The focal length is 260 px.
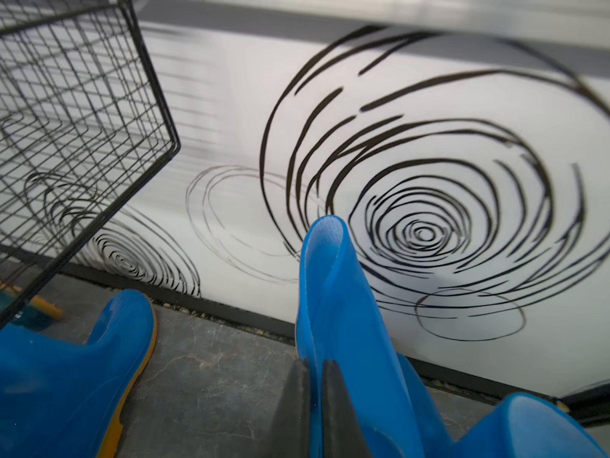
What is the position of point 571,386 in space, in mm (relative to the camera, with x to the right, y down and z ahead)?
(377, 206, 347)

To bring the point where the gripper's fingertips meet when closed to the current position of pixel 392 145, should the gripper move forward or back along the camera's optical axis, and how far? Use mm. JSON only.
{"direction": "forward", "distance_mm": 105}

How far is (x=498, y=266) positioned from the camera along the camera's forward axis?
251mm

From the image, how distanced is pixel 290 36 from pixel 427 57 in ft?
0.291

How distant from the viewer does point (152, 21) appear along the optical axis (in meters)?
0.189

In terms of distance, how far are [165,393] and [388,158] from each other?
411 mm

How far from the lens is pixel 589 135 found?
15.6cm

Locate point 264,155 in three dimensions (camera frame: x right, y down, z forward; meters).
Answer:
(-0.038, -0.065, 0.244)

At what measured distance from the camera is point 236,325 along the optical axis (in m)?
0.441

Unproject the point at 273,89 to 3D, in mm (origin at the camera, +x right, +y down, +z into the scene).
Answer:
(-24, -101, 198)

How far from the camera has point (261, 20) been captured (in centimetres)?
16.8

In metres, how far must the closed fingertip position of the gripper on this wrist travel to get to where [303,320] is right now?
0.018

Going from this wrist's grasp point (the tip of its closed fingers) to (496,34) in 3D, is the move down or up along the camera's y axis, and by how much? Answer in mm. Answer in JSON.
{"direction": "up", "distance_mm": 138}

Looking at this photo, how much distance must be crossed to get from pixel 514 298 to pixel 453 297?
0.059 meters

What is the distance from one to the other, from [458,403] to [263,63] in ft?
1.518

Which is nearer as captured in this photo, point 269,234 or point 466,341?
point 269,234

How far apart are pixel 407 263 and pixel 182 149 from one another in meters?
0.270

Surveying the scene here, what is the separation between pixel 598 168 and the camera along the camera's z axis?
6.59 inches

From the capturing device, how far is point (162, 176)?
31.0cm

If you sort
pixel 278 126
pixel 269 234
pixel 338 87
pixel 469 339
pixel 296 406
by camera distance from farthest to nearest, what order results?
pixel 469 339
pixel 269 234
pixel 278 126
pixel 338 87
pixel 296 406

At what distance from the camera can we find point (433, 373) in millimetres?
398

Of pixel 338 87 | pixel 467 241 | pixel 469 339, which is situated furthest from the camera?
pixel 469 339

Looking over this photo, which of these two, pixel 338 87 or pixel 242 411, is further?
pixel 242 411

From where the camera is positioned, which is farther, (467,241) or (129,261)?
(129,261)

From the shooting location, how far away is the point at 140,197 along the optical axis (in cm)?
35.1

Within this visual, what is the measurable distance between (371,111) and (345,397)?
0.570ft

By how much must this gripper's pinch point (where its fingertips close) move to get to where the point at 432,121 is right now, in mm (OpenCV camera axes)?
(87, -122, 84)
